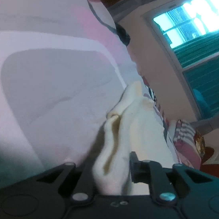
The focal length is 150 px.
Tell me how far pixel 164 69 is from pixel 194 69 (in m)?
0.411

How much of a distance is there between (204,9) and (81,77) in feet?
6.961

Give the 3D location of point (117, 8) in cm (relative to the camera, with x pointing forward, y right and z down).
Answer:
(145.5, 6.1, -119.9)

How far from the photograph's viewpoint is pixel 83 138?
4.64 inches

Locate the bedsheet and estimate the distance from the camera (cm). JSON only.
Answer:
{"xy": [48, 84], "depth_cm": 10.9}

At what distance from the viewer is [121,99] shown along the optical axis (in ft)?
0.640

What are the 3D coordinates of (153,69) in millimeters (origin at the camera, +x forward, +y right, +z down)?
(1741, 540, -501)

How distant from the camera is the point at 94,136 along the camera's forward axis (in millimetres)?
127

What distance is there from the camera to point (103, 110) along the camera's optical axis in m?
0.156

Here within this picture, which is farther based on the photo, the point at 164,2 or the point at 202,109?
the point at 202,109

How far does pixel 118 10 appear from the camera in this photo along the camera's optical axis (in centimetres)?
146.9

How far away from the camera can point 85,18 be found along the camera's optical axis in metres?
0.218

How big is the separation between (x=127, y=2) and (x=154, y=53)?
2.382ft

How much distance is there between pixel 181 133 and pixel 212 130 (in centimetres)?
68.0

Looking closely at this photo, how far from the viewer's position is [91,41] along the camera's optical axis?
0.200m

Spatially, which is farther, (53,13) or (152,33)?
(152,33)

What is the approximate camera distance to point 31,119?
85 millimetres

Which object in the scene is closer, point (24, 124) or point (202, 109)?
point (24, 124)
